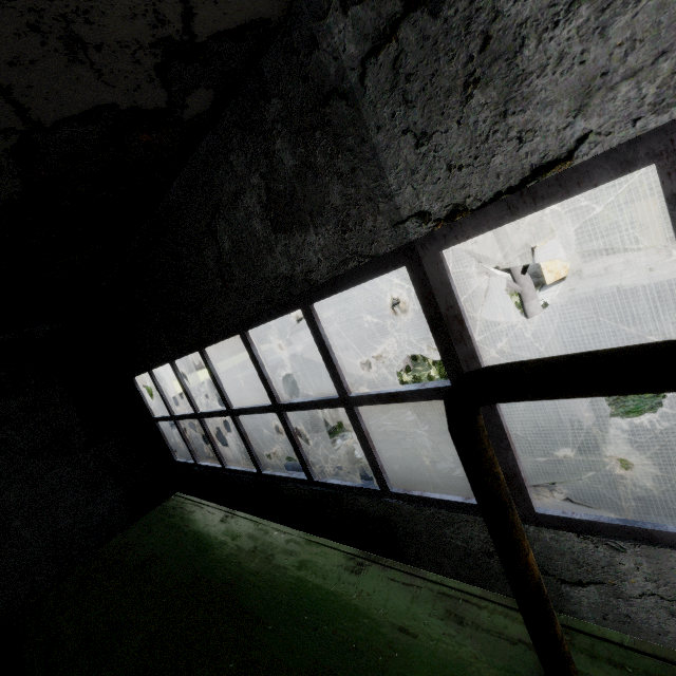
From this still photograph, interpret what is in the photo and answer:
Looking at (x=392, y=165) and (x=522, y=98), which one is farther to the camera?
(x=392, y=165)

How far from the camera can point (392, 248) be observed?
262 cm

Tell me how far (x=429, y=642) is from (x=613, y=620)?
1.87 meters

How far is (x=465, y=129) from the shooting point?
2.04 metres

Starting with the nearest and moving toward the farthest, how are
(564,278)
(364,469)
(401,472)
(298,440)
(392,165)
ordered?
(392,165)
(298,440)
(401,472)
(364,469)
(564,278)

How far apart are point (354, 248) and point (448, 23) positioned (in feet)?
4.80

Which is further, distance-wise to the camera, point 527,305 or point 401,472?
point 527,305

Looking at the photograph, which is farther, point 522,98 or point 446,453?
point 446,453

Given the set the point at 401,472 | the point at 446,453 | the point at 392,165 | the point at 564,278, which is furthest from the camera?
the point at 564,278

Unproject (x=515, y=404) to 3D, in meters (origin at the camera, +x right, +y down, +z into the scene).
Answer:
(5.10, 1.89, 9.69)

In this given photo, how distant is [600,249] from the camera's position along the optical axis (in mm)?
23297

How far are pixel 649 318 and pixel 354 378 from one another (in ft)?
35.3

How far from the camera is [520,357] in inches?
504

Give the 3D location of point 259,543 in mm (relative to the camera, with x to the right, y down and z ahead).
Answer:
(-780, 2037, 3352)

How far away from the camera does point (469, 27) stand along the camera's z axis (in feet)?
6.07

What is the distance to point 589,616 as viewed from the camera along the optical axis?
2754 mm

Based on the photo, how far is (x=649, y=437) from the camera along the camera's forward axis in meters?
6.43

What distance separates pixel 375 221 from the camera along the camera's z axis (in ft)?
8.59

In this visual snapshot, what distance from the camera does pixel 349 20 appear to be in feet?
7.24

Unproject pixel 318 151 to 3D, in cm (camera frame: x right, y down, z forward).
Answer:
(-16, -149, 270)

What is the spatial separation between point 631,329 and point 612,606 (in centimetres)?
1189

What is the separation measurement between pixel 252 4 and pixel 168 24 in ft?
1.84

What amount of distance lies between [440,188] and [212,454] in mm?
14044
